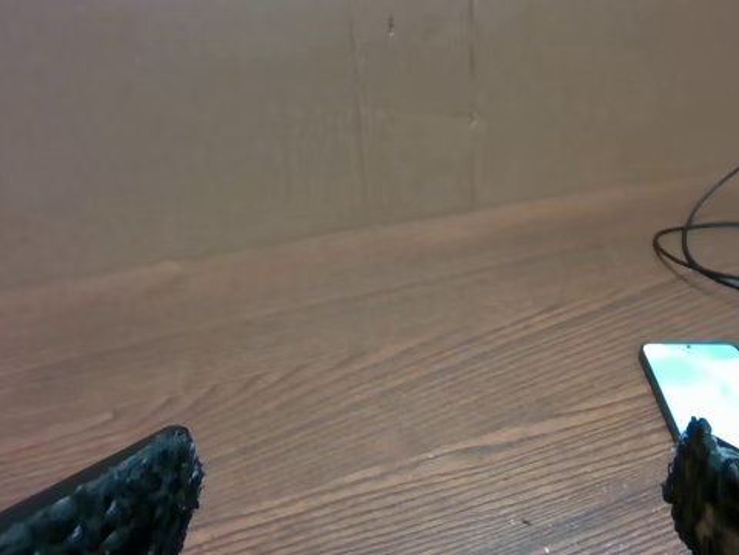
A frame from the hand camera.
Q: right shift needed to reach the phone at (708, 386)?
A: yep
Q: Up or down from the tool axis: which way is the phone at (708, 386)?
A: down
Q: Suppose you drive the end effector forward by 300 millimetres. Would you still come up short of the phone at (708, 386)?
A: nope
